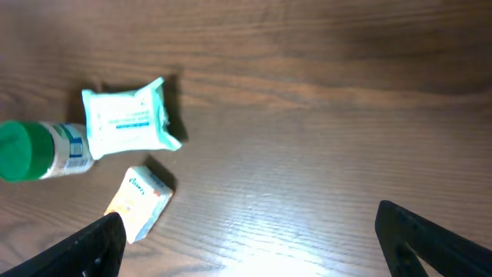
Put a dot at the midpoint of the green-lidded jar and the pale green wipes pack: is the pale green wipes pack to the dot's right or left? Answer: Right.
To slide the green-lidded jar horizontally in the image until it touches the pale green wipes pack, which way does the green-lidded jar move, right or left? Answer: Right.
